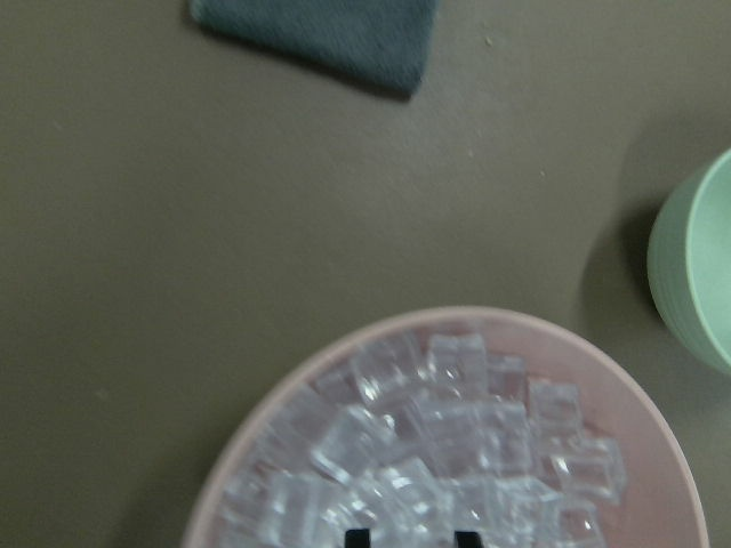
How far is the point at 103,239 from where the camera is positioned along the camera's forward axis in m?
0.266

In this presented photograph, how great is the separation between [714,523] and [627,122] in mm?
262

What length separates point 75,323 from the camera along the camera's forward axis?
0.853 ft

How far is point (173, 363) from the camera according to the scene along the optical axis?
10.58 inches

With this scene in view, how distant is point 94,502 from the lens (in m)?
0.256

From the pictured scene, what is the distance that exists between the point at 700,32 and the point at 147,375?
41.4 cm

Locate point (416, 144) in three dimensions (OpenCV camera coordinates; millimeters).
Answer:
(29, -74, 307)

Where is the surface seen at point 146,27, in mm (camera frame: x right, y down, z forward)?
(-116, -129, 278)

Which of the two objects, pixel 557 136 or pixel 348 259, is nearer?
pixel 348 259

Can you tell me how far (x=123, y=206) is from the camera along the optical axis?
0.883ft

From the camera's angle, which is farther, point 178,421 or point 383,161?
point 383,161

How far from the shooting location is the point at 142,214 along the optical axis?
0.888ft

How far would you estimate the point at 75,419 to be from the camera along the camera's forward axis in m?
0.257

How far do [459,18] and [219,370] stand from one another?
0.247 m

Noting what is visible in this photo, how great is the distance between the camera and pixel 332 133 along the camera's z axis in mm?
296

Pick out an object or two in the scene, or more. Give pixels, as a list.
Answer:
- ice (456,440)

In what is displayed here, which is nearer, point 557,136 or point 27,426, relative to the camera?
point 27,426

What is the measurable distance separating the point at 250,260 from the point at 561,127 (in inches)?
8.18
